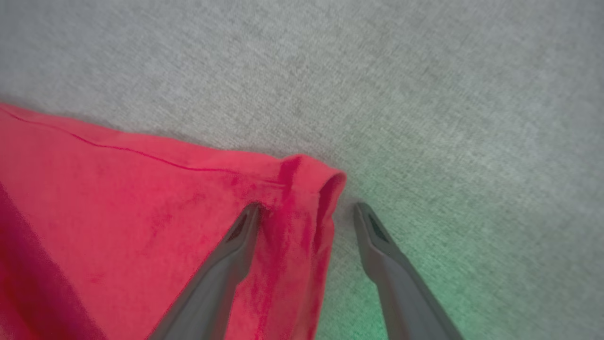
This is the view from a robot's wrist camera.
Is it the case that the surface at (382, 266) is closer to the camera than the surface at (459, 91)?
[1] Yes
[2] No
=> [1]
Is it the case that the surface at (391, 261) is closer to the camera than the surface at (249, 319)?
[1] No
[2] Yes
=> [2]
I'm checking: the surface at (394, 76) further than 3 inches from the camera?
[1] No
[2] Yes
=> [2]
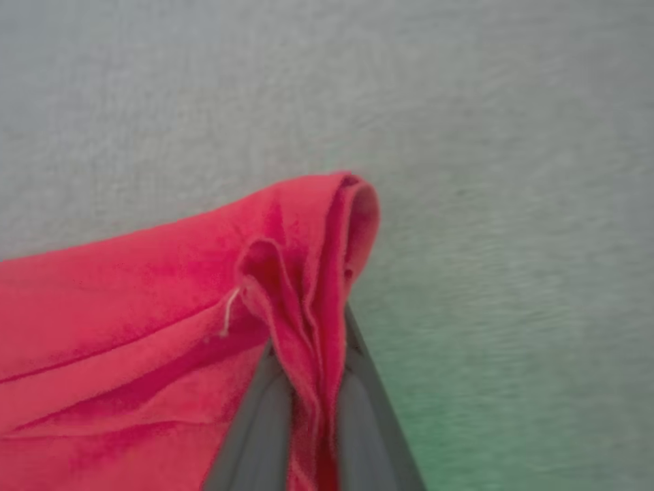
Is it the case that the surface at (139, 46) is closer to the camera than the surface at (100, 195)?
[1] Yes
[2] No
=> [2]
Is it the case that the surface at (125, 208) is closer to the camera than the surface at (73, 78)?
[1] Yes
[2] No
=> [1]
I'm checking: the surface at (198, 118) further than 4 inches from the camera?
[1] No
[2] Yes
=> [2]
